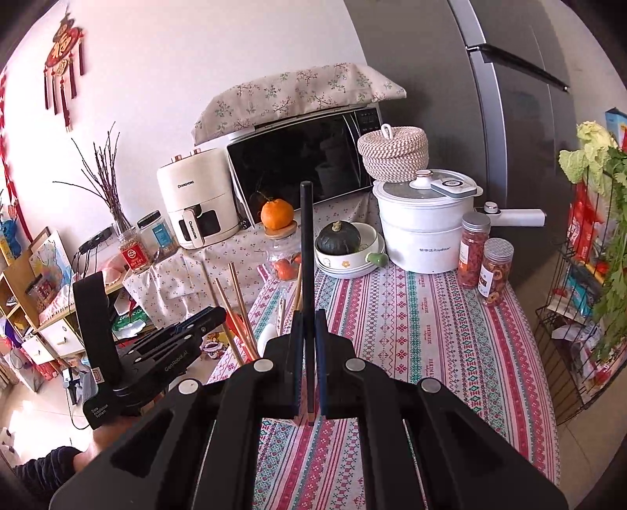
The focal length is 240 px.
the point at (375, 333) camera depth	0.410 m
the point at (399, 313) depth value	0.430 m
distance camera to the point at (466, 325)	0.352 m
